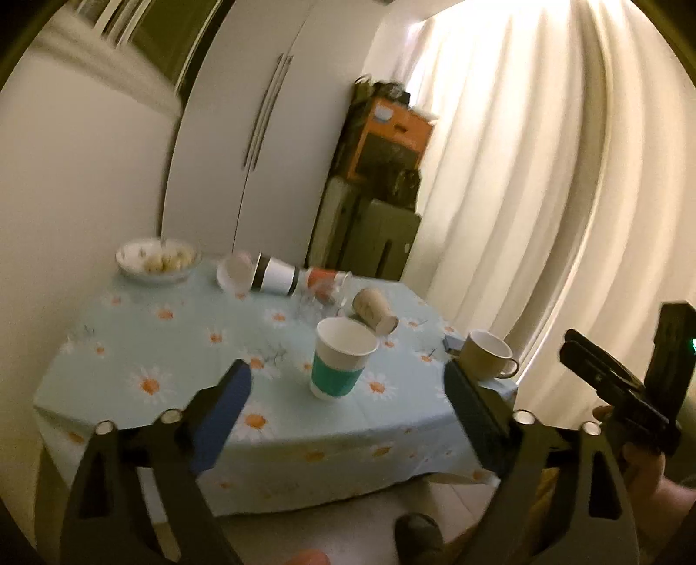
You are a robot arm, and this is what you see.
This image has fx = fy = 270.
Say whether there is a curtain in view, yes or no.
Yes, there is a long cream curtain in view.

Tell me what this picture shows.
A gripper reaches toward a table with a flowery cloth, where several cups and a bowl are set out.

Which is the more distant of point (469, 314) and the daisy tablecloth located at (174, 348)? Use a full sentence.
Given point (469, 314) and the daisy tablecloth located at (174, 348), the farther one from the lens is point (469, 314).

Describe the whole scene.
A table covered with a light blue, daisy-patterned cloth holds a bowl, a mug with a handle and several cups, some of them lying on their sides. Behind it are a tall pale cabinet, some stacked items and long cream curtains. Dark gripper jaws are in the foreground, and a person's hand holds a black device at the right.

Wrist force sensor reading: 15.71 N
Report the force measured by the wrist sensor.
The wrist force sensor reads 15.71 N.

